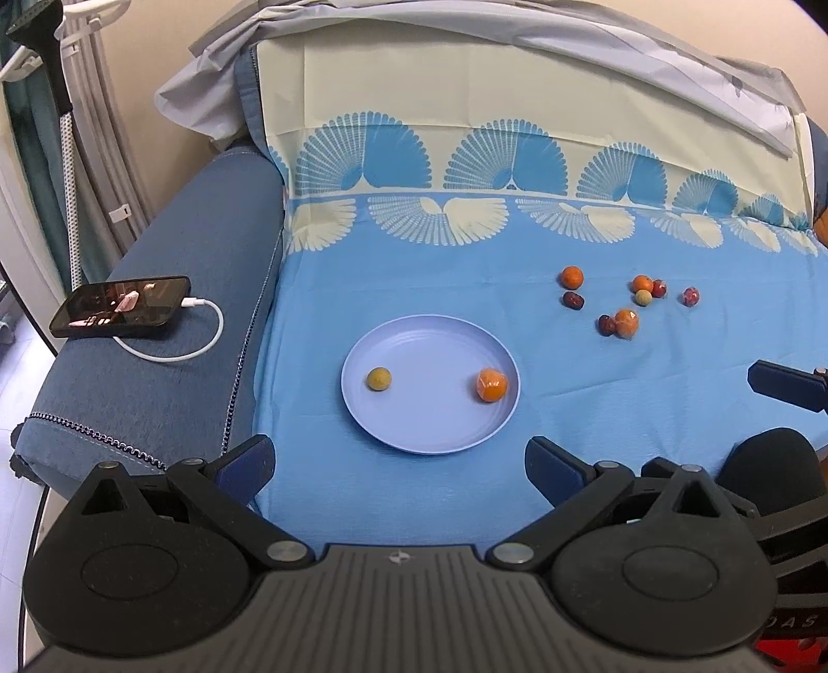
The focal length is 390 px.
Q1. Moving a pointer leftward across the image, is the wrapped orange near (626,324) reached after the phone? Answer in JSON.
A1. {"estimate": "no"}

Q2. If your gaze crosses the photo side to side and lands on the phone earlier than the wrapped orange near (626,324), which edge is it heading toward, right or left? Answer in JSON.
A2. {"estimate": "right"}

